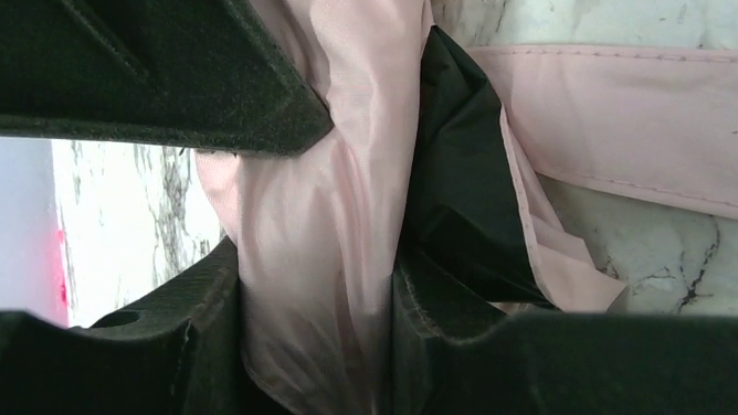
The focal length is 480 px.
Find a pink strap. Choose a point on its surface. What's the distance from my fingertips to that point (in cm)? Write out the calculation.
Where the fingertips would meet: pixel (324, 227), depth ≈ 14.9 cm
Pink strap: pixel (670, 127), depth ≈ 9.5 cm
Ahead = object depth - fingertip depth = 9.5 - 14.9 = -5.4 cm
Right of the fingertips ≈ 7.2 cm
Down from the fingertips ≈ -2.7 cm
Straight-line distance = √(ahead² + right² + down²) = √((-5.4)² + 7.2² + (-2.7)²) = 9.4 cm
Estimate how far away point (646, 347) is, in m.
0.033
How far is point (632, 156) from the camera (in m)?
0.101
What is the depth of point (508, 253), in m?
0.101
